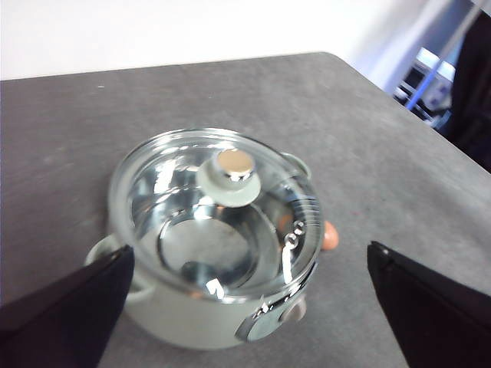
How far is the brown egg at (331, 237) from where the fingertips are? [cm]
roughly 44.1 centimeters
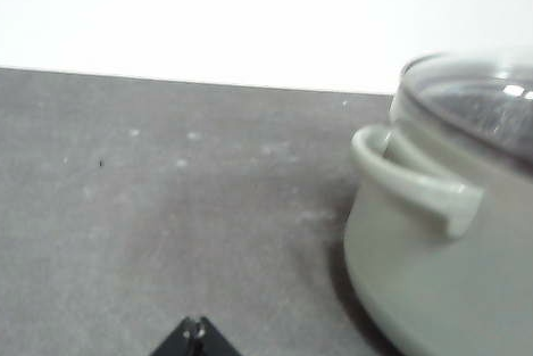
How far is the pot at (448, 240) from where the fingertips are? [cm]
roughly 16.3 centimeters
